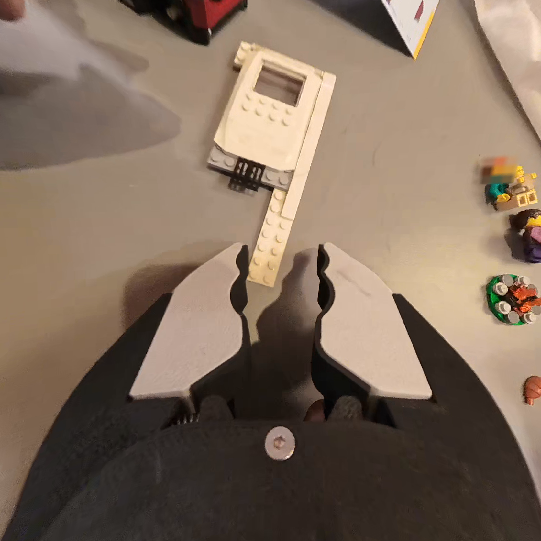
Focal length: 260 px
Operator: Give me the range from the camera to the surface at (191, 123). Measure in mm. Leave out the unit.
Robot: 159
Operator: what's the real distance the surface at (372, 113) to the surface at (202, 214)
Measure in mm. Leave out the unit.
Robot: 137
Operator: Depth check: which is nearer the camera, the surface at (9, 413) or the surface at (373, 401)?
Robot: surface at (373, 401)
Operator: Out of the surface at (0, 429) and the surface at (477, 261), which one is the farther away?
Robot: surface at (477, 261)
